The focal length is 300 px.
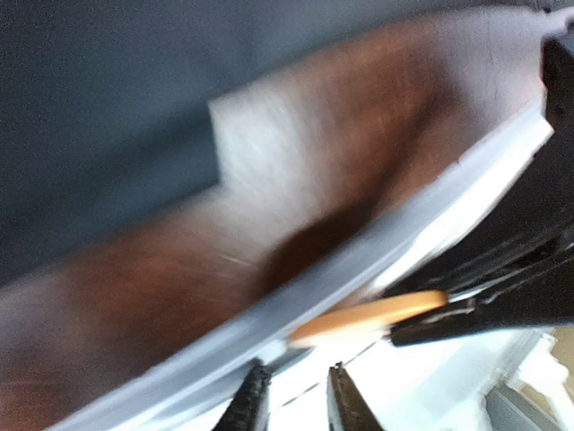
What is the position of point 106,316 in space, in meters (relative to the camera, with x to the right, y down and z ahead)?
(-0.046, 0.022, 0.061)

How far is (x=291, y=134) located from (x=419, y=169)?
0.048 m

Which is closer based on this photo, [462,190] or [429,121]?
[429,121]

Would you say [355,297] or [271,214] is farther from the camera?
[355,297]

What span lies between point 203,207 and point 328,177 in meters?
0.032

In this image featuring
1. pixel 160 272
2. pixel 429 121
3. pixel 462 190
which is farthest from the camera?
pixel 462 190

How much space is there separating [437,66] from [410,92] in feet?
0.050

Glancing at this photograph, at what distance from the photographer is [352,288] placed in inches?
3.81

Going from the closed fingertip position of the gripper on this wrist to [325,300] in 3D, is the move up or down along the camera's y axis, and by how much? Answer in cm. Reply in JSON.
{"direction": "up", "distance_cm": 2.9}

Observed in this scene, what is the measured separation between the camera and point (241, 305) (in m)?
0.079

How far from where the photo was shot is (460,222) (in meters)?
0.116

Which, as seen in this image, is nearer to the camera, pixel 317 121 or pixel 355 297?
pixel 317 121

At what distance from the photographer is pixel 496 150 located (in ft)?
0.369

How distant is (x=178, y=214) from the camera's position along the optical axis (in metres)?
0.060

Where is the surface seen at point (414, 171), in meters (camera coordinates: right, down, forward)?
(0.038, -0.017, 0.090)

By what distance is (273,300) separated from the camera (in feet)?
0.275

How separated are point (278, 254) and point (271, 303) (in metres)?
0.016

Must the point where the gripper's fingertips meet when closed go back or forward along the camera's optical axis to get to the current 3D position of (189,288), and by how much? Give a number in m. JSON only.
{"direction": "back", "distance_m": 0.024}

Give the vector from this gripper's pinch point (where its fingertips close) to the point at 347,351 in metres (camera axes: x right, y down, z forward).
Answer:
(0.021, 0.000, 0.023)

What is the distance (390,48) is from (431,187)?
0.168ft

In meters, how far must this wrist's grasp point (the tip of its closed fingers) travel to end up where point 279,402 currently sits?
0.027

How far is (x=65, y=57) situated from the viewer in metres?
0.029

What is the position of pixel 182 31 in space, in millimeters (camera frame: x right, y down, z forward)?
(-17, -29, 37)

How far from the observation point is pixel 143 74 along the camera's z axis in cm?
3.6

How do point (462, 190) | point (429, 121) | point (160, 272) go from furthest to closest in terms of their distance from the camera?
point (462, 190) → point (429, 121) → point (160, 272)

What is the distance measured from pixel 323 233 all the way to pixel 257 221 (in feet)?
0.066

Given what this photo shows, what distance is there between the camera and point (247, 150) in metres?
0.061
